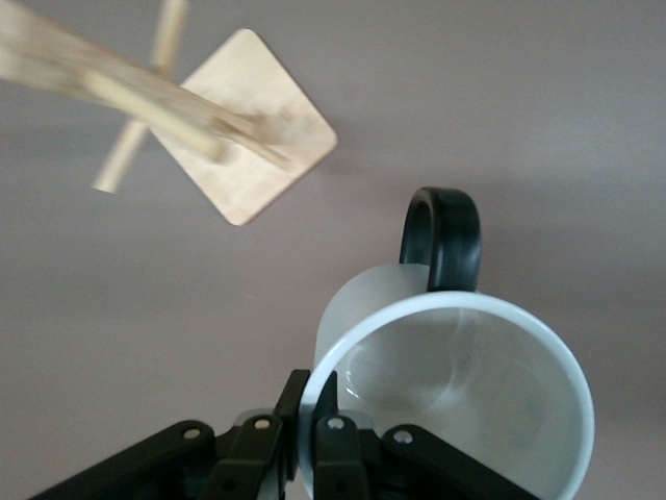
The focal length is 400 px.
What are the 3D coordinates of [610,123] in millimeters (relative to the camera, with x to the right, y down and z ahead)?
(308, -147, 450)

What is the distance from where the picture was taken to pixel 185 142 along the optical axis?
15.3 cm

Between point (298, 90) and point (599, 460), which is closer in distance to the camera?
point (298, 90)

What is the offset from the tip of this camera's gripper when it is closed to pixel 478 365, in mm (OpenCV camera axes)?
(79, -9, 29)

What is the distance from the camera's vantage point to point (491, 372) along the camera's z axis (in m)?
0.185

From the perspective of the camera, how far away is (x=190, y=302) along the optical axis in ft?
1.666

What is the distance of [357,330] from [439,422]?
0.106m

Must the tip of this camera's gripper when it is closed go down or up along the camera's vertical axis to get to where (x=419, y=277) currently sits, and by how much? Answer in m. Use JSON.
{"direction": "up", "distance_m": 0.053}

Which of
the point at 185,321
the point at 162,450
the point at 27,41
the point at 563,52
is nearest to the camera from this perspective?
the point at 162,450

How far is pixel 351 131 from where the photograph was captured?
1.513 feet

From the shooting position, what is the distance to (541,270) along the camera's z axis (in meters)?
0.485

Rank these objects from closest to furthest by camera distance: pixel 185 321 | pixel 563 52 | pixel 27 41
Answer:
1. pixel 27 41
2. pixel 563 52
3. pixel 185 321

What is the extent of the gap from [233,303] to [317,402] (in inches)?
15.51

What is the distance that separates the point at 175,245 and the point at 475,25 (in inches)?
16.77

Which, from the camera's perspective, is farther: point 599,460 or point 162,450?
point 599,460

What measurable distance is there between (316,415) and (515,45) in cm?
46.2

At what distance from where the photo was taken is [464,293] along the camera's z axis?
12.3 centimetres

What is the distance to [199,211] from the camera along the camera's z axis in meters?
0.485

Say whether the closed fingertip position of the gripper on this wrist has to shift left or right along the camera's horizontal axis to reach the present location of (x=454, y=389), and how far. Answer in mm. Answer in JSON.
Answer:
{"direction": "right", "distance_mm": 70}

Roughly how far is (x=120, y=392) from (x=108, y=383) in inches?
0.73

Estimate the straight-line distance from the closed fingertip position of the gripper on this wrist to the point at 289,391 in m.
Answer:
0.027

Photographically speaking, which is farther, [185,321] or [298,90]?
[185,321]

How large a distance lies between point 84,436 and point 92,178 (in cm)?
35.3

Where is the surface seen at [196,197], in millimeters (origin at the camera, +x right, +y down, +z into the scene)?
(-168, -68, 482)

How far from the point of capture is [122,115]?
0.468 metres

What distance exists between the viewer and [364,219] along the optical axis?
480 mm

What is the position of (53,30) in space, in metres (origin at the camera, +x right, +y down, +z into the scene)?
(-0.104, -0.082, 0.147)
